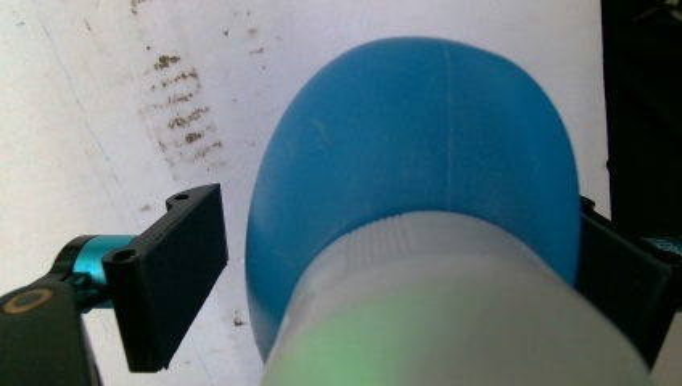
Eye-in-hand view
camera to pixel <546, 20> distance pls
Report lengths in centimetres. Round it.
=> 19 cm
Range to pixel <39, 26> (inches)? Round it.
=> 8 in
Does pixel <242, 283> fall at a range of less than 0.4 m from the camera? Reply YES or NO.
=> YES
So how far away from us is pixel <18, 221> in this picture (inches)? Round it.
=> 9 in
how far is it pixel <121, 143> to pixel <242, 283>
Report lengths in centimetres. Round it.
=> 12 cm
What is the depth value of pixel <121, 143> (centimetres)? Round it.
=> 22 cm
